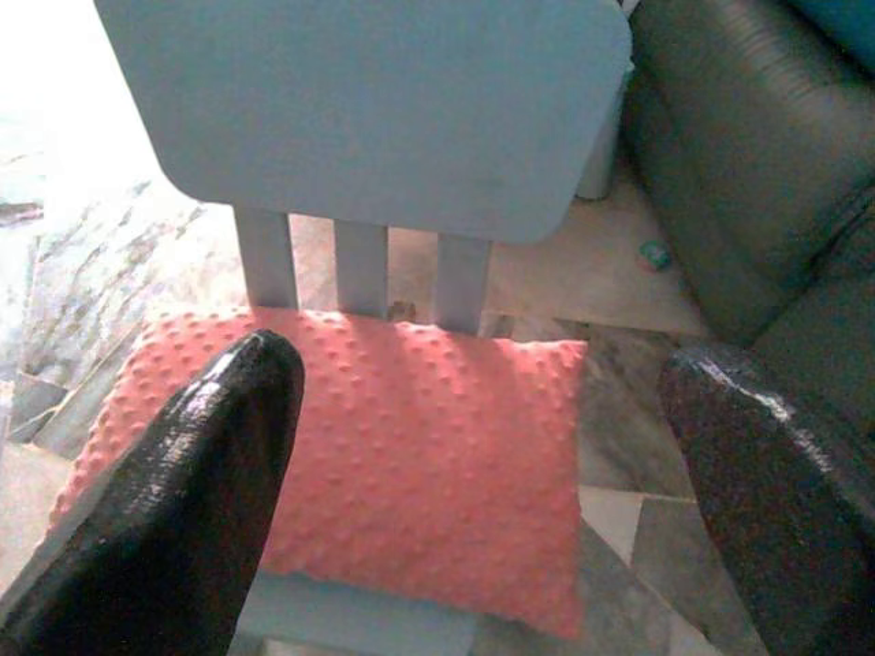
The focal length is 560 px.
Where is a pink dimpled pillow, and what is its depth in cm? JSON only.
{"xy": [368, 451], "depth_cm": 42.9}
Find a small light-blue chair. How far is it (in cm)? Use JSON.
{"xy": [368, 110], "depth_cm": 40.7}
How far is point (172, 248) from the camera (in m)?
1.09
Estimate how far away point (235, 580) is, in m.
0.07
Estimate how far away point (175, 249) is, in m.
1.08
